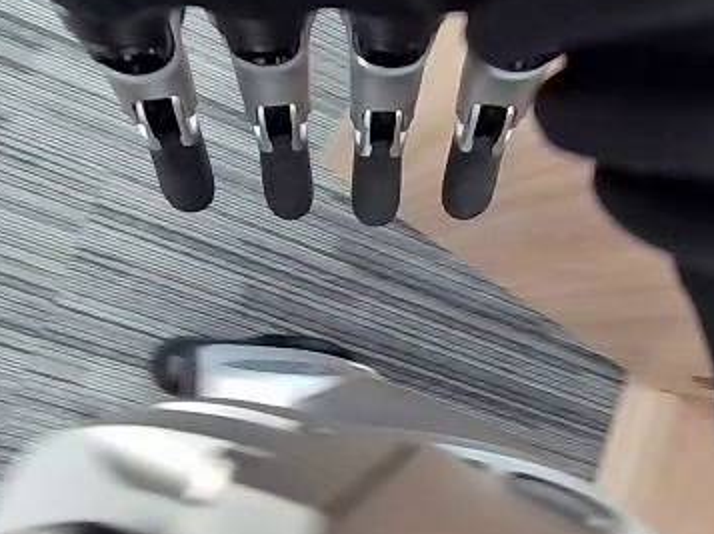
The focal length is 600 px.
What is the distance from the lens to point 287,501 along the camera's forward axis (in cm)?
11.2

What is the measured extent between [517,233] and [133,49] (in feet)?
1.306

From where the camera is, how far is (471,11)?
2.41 inches

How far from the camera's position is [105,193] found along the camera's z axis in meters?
0.577

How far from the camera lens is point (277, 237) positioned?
61.0 cm

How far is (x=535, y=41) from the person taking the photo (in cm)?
5.9

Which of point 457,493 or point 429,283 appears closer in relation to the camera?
point 457,493

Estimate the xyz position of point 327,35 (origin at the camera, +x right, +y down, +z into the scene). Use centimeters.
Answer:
(-3.0, -23.7, 64.2)

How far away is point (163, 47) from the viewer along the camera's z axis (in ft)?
0.384

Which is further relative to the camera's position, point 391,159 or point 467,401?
point 467,401

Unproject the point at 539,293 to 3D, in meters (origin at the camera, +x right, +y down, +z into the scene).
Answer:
(0.174, 0.025, 0.578)

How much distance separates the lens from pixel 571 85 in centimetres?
6.2

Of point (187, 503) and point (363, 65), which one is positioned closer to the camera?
point (187, 503)

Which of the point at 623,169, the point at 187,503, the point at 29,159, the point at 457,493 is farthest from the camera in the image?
the point at 29,159

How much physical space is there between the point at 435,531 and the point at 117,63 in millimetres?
108

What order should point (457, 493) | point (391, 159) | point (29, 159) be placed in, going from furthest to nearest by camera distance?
point (29, 159)
point (391, 159)
point (457, 493)

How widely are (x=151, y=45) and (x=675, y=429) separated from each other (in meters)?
0.683

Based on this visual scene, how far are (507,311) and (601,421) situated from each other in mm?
170

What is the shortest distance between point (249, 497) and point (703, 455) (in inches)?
26.26

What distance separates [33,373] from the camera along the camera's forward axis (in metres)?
0.546

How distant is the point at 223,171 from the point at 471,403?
352 mm

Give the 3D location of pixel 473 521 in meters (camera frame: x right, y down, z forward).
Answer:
(0.024, 0.052, 0.121)

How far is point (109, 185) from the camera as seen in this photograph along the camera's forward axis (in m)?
0.578
